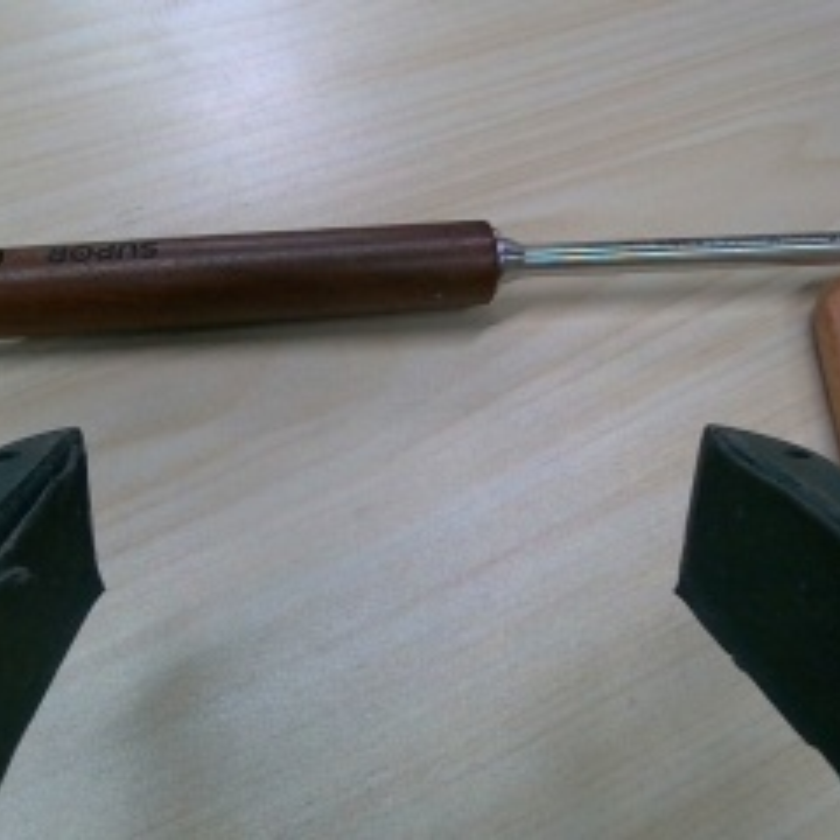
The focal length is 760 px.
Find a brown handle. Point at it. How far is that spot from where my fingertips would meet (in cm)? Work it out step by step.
Where the fingertips would meet: at (380, 471), depth ≈ 11.4 cm
Brown handle: at (246, 278), depth ≈ 15.2 cm
Forward = object depth − fingertip depth = 15.2 − 11.4 = 3.8 cm
Right of the fingertips ≈ -2.3 cm
Down from the fingertips ≈ -3.6 cm
Distance = √(forward² + right² + down²) = √(3.8² + (-2.3)² + (-3.6)²) = 5.7 cm
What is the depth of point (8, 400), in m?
0.16
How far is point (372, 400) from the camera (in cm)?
15.6
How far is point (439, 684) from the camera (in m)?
0.13
